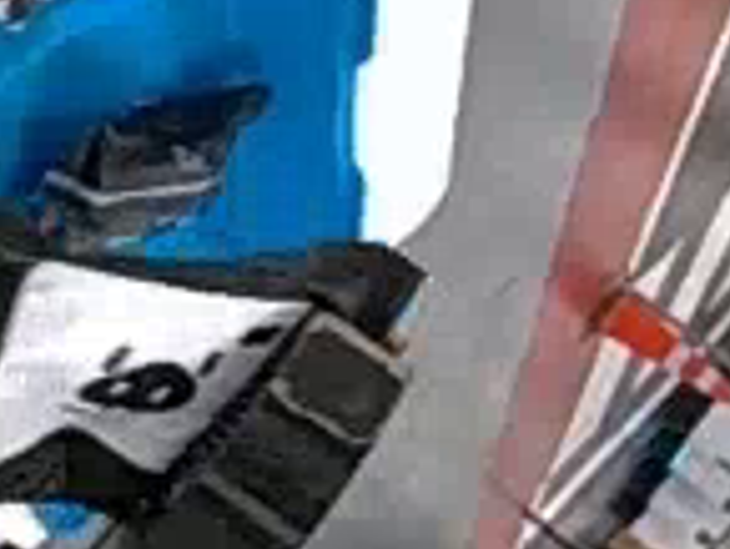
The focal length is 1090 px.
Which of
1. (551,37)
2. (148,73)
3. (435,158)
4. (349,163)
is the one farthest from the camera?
(551,37)

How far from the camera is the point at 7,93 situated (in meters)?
0.463

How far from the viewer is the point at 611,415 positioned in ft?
21.267

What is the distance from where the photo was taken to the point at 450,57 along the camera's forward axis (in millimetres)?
755

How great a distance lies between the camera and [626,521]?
8450 millimetres

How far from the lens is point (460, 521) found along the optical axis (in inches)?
211.81

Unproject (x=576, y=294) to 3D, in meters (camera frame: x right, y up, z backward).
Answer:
(0.864, -0.086, -4.513)

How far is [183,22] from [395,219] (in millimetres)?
341

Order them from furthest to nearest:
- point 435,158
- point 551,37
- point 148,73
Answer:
point 551,37
point 435,158
point 148,73

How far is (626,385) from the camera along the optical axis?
626.9 centimetres

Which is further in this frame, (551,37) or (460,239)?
(460,239)

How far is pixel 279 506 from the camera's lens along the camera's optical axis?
224mm

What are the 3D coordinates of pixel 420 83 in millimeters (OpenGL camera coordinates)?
(37, 128, -741)

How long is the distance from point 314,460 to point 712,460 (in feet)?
26.598

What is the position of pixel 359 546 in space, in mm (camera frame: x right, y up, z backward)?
(-23, -1083, -4300)

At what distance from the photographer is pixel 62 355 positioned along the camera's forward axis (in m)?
0.228

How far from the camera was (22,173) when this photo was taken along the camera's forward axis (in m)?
0.495

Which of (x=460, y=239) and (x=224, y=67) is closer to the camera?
(x=224, y=67)

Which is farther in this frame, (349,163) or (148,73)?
(349,163)

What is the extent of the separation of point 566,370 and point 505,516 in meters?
1.394

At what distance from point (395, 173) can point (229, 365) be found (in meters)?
0.567

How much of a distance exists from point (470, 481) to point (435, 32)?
448.8 cm

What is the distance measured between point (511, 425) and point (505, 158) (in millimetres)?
2127
